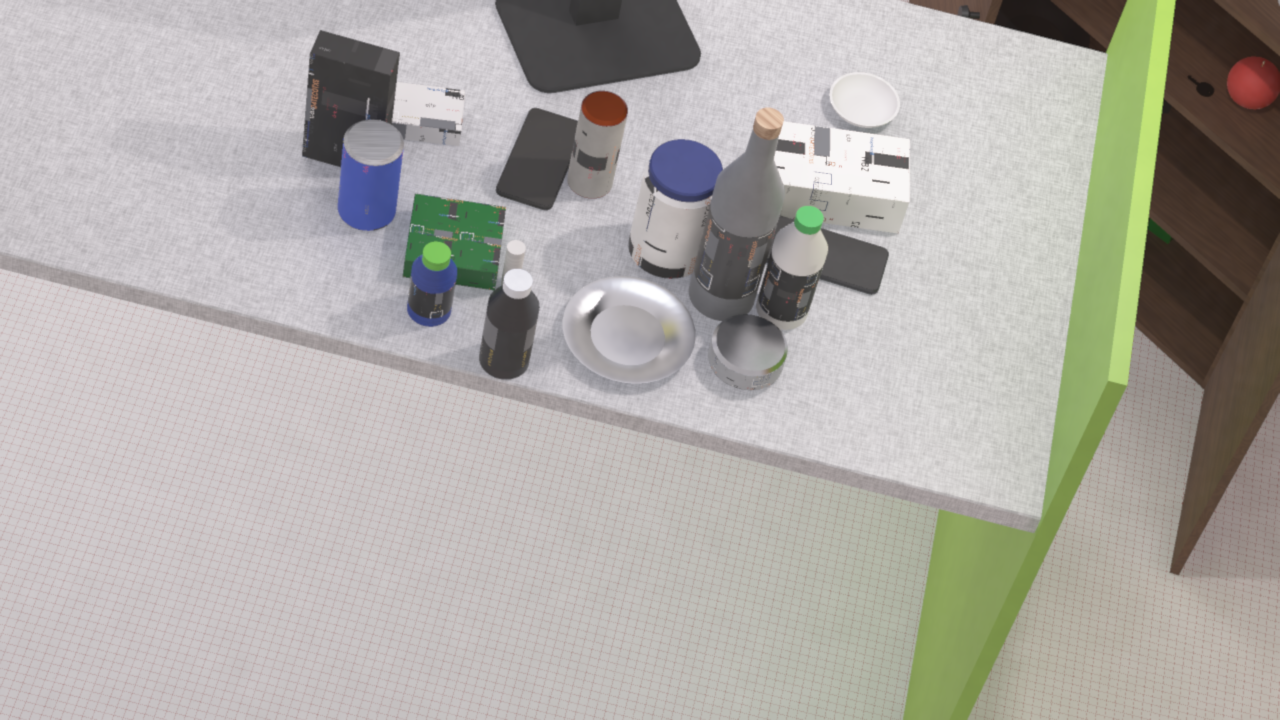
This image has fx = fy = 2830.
Range to the box @ (460, 234)?
A: 6.74m
B: 14.46m
C: 3.15m
C
From the box @ (460, 234), how far is the bowl @ (864, 99)?
A: 0.26m
B: 0.56m
B
What's the camera's distance to the point at (513, 292)?
A: 2.97m
B: 10.27m
C: 19.09m
D: 5.53m
A
Less than 7m from the camera: is that where the bowl @ (864, 99) is?
A: No
B: Yes
B
Estimate the depth separation of the point at (1149, 251) relative to the point at (372, 182).
A: 2.46m
B: 1.34m
B
Estimate the distance from the camera to the bottle @ (432, 286).
A: 3.05m
B: 1.68m
A
How much distance separates the camera from the point at (910, 48)?
A: 2.15m
B: 5.58m
C: 3.46m
D: 8.97m
C
What's the range from the camera to the can @ (747, 352)?
A: 6.11m
B: 12.04m
C: 23.71m
D: 3.10m
D
